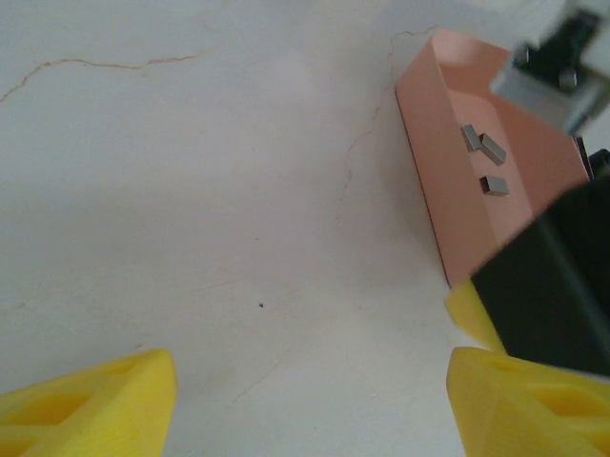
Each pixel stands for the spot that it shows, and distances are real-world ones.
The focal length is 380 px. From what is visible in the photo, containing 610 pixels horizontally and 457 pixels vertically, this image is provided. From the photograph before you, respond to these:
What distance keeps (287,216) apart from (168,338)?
81mm

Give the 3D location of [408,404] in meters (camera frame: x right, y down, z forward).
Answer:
(0.053, 0.091, 0.192)

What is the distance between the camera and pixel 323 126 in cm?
22.6

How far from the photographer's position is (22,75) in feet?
0.513

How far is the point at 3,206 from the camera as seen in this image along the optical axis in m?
0.139

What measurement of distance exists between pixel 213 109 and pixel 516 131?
25.1 centimetres

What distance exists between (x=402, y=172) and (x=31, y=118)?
7.85 inches

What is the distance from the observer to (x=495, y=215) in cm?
27.4

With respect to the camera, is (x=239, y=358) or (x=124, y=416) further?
(x=239, y=358)

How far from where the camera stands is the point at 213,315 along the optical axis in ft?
0.529

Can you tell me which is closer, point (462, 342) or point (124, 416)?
point (124, 416)

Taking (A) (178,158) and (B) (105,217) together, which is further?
(A) (178,158)

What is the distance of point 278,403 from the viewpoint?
0.162m

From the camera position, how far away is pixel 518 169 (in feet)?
1.003

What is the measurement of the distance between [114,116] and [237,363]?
123mm

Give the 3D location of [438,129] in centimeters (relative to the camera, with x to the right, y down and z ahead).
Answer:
(8.1, -6.1, 22.8)

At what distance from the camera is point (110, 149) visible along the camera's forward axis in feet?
0.536

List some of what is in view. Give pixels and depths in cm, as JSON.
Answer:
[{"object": "staples", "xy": [493, 148], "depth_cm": 29.3}, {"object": "pink tray", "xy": [448, 189], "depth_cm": 22.4}]
